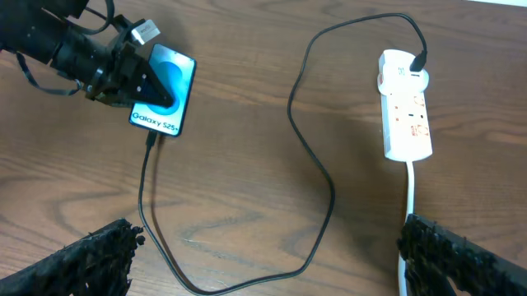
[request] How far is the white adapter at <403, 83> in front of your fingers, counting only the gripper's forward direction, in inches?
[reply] 13.2 inches
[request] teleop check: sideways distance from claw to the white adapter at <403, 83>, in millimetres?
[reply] right 214 millimetres
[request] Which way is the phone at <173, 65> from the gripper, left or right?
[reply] left
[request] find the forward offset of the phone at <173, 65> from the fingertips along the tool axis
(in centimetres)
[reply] 38.5 centimetres
